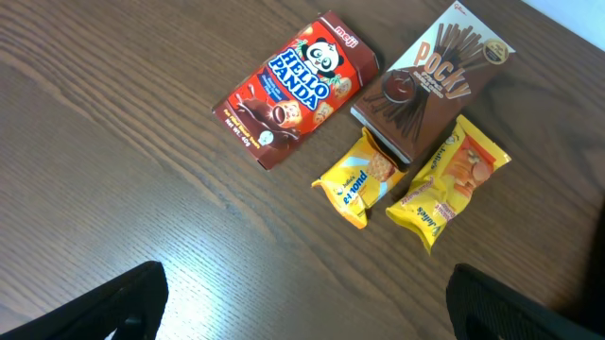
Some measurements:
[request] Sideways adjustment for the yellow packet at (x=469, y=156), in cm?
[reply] right: 15
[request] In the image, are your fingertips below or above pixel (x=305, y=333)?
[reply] above
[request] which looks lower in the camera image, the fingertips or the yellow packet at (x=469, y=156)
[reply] the fingertips
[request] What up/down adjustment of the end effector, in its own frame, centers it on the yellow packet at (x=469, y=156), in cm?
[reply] down: 4
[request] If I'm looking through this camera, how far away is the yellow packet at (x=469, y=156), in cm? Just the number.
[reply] 28
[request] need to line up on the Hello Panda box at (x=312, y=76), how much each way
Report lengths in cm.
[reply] right: 1, up: 3
